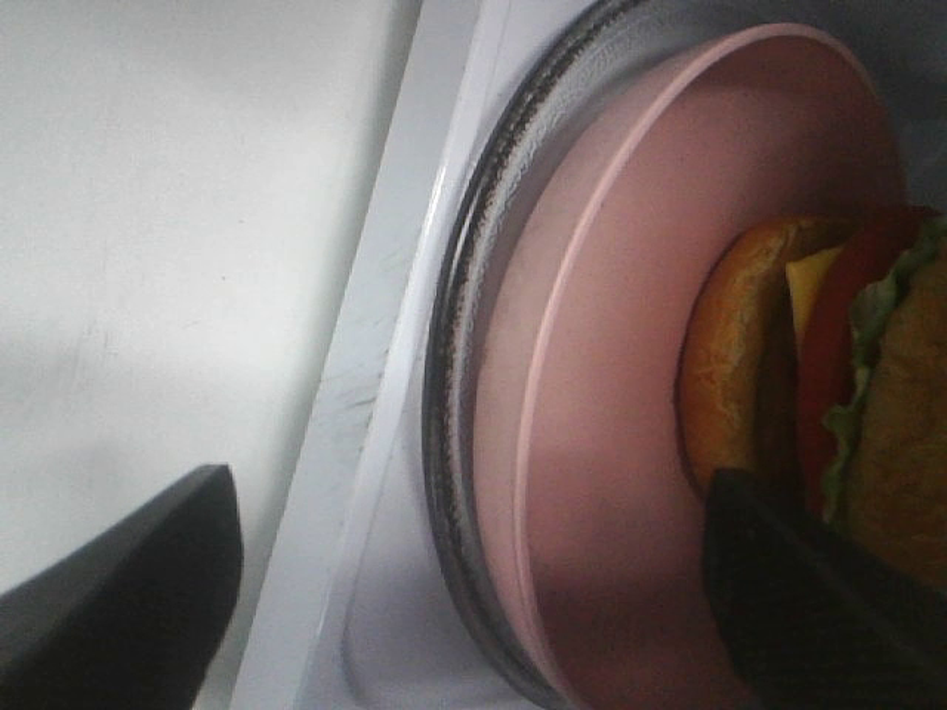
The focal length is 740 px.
Question: Is the claw right of the burger at <814, 376>? Format: JSON
Answer: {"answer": false}

Question: if the gripper shifts left, is it moving away from the pink plate at <761, 124>? Format: JSON
Answer: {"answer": true}

Question: Tell me if the burger at <814, 376> is up or down from the pink plate at <761, 124> in this photo. Format: JSON
Answer: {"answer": "down"}

Question: Would advancing the gripper 5.4 cm along its pointing direction carry the fingertips beyond the point level with the burger at <814, 376>? Format: JSON
Answer: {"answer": false}

Question: With a forward move of 9 cm, do the fingertips end up beyond where they'd be level with the pink plate at <761, 124>? Format: JSON
Answer: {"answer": false}

